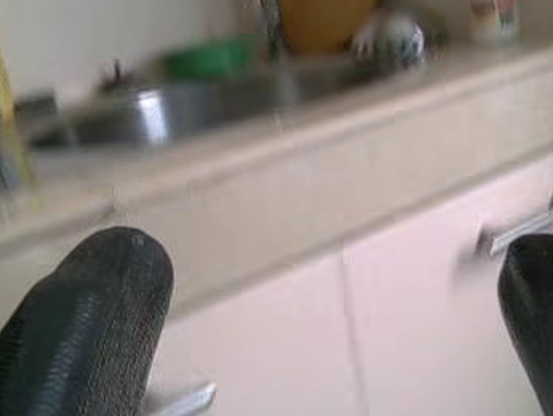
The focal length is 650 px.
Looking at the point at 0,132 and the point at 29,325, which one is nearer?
the point at 29,325

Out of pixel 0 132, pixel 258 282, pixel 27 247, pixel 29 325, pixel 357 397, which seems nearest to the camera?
pixel 29 325

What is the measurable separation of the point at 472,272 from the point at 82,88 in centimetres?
62.5

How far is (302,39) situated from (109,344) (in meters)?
0.932

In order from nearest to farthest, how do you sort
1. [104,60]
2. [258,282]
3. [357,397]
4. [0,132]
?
[258,282]
[357,397]
[0,132]
[104,60]

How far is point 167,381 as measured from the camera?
1.353 ft

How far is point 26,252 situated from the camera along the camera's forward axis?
1.144 ft

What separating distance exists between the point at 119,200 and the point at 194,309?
0.284 feet

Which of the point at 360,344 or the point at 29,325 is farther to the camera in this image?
the point at 360,344

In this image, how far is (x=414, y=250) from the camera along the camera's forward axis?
20.07 inches

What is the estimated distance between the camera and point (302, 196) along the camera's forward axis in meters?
0.439

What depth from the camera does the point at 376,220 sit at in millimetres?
481

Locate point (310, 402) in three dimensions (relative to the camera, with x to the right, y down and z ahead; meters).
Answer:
(0.025, 0.144, 0.485)

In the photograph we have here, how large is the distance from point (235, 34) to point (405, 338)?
664 millimetres

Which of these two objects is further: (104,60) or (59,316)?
(104,60)

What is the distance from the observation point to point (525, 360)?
0.320 ft

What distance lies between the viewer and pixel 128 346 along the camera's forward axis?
0.082 metres

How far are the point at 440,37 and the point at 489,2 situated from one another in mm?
107

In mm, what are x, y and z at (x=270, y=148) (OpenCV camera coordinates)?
(-4, -39, 424)

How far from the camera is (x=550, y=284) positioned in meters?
0.088

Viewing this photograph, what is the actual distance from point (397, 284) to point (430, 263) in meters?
0.037

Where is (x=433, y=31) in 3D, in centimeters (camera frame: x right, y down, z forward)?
(19.0, -21.4, 77.4)

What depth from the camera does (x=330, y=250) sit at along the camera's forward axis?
0.463 meters
